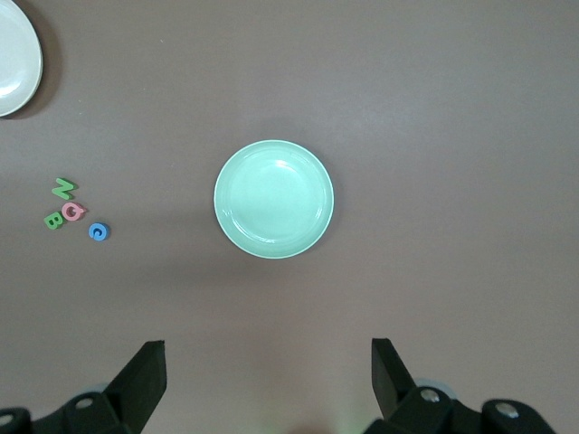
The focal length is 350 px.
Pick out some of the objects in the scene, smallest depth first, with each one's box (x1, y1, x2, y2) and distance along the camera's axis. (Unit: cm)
1. mint green plate: [214, 140, 334, 259], 60.0 cm
2. green letter: [52, 178, 77, 201], 60.1 cm
3. green letter: [44, 212, 64, 230], 61.1 cm
4. pink letter: [62, 202, 86, 222], 61.4 cm

